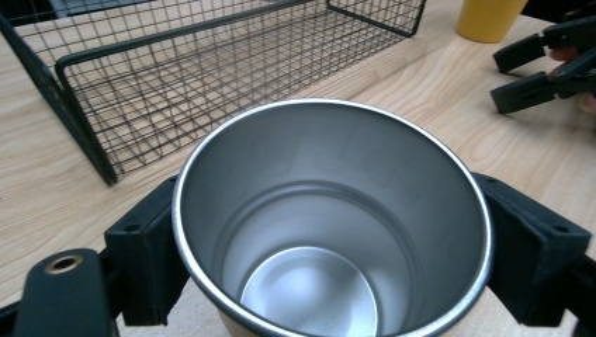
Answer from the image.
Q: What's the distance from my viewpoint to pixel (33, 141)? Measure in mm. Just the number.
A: 216
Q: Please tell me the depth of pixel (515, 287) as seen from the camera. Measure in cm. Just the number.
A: 6.8
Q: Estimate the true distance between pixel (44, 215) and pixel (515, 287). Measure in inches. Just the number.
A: 8.7
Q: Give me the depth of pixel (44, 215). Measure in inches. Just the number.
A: 6.8
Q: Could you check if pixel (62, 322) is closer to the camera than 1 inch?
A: No
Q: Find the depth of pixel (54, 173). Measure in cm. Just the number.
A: 19.6
